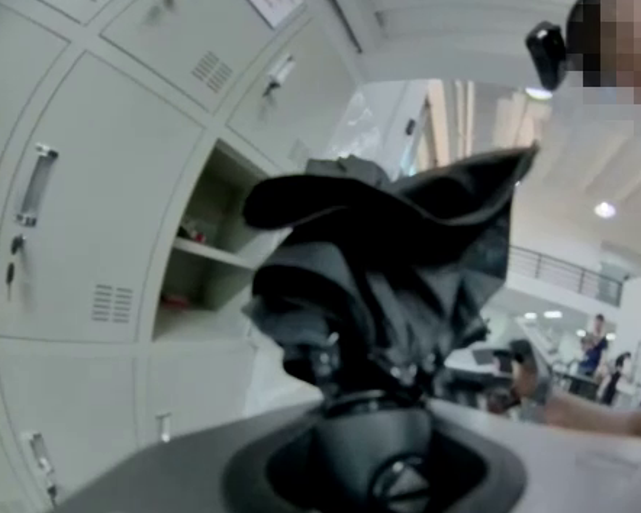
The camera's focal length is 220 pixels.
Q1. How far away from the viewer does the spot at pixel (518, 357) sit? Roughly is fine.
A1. Roughly 154 mm.

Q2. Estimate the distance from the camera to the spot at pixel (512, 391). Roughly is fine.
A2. Roughly 140 mm.

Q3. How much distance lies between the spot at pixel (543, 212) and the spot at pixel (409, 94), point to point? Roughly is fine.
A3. Roughly 5431 mm.

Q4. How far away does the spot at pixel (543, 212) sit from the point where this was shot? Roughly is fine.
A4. Roughly 4085 mm.

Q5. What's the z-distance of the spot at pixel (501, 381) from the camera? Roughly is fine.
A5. Roughly 139 mm.

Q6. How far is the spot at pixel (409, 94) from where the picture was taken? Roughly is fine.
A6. Roughly 2013 mm.

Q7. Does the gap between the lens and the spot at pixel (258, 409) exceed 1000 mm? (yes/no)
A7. No.

